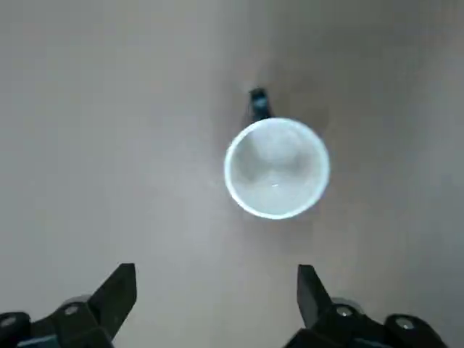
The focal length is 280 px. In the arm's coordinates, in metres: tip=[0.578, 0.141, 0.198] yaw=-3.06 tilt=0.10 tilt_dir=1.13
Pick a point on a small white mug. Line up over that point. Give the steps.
Small white mug: at (276, 162)
Going straight down, the gripper lands at: (237, 184)
Offset right in the picture ≈ 0.047 m
Offset up in the picture ≈ 0.028 m
Picture right, in the arm's axes = (cos(yaw), sin(yaw)) = (cos(-3.06), sin(-3.06)) = (-0.997, -0.082)
Picture up, in the arm's axes = (-sin(yaw), cos(yaw)) = (0.082, -0.997)
Move = offset right × picture right + offset up × picture up = 0.047 × (-0.997, -0.082) + 0.028 × (0.082, -0.997) = (-0.045, -0.032) m
Goal = tip + move = (0.578, 0.141) + (-0.045, -0.032) = (0.533, 0.109) m
Distance to move = √((-0.045)² + (-0.032)²) = 0.055 m
Lined up before moving (within 0.02 m)? 0.055 ≥ 0.02, so no
